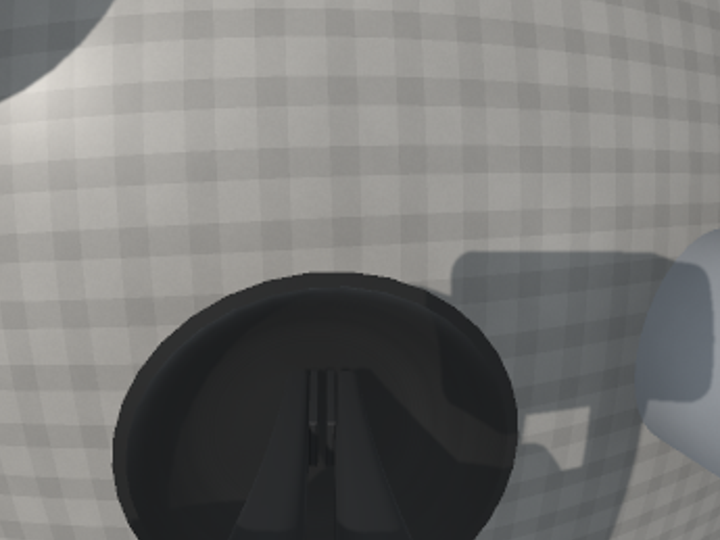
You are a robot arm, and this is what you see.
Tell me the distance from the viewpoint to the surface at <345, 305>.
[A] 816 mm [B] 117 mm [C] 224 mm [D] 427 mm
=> B
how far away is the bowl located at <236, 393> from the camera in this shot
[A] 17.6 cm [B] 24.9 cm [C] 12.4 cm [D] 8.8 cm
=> C
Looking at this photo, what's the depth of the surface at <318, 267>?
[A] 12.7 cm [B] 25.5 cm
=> A
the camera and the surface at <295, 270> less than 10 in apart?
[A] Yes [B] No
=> A
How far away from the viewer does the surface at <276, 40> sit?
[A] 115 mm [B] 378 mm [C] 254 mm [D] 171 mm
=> A
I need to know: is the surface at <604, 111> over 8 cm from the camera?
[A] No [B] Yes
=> B
